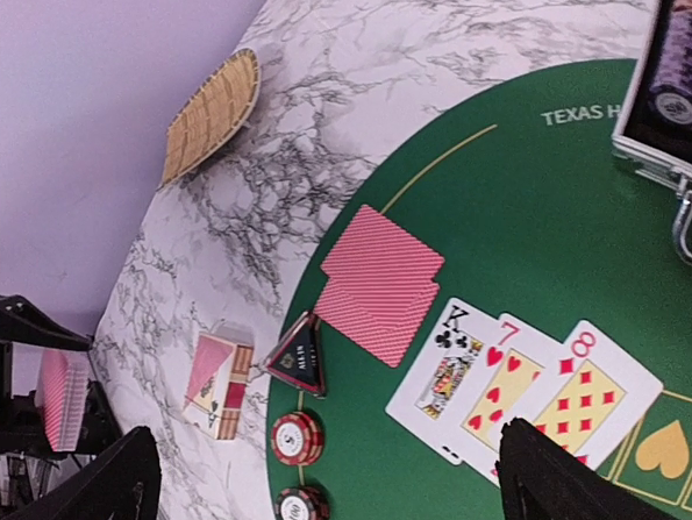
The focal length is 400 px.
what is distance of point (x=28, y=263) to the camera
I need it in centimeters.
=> 51.3 centimeters.
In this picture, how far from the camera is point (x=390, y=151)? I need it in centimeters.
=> 32.2 centimeters.
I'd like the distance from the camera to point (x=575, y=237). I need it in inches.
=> 8.5 inches.
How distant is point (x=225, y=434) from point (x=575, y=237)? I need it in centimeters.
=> 31.6 centimeters.
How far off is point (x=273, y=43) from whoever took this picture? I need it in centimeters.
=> 50.7 centimeters.
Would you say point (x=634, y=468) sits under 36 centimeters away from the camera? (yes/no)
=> Yes.
